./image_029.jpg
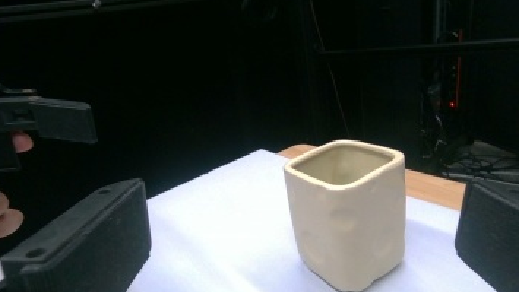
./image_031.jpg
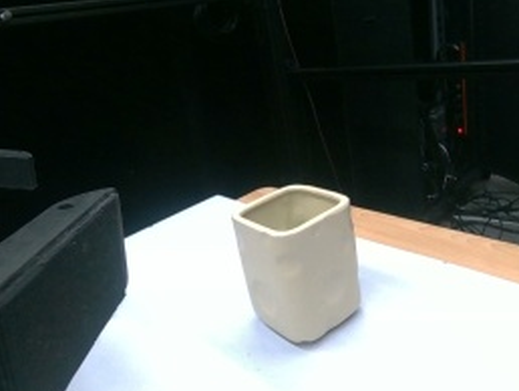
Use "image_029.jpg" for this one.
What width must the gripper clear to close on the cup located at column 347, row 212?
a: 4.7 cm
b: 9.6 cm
b: 9.6 cm
